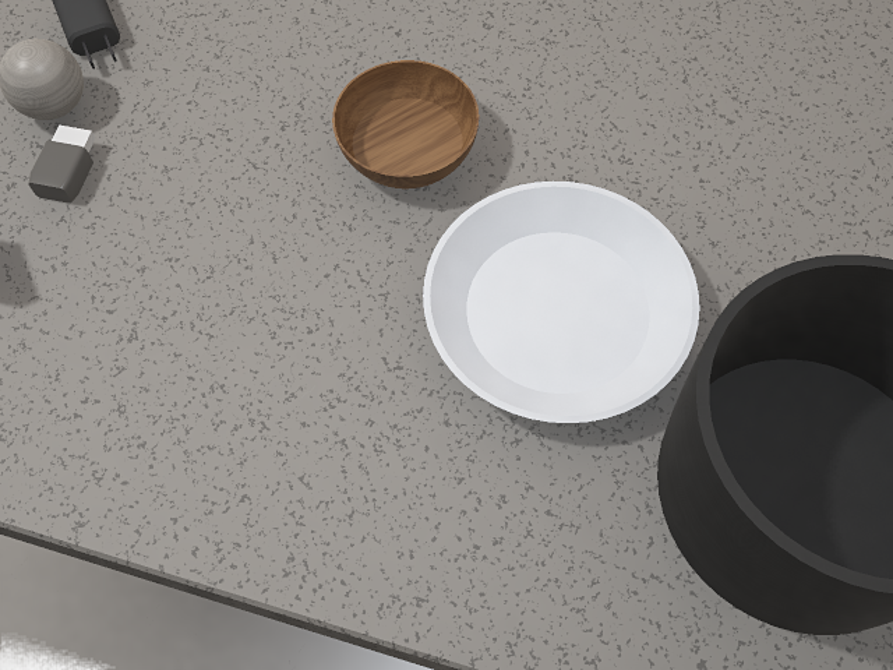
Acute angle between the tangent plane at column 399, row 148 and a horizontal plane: 0 deg
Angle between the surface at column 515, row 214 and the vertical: 49 deg
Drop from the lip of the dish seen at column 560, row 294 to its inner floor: 15mm
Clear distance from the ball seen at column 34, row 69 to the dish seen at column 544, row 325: 219mm
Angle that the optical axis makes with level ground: 63 deg
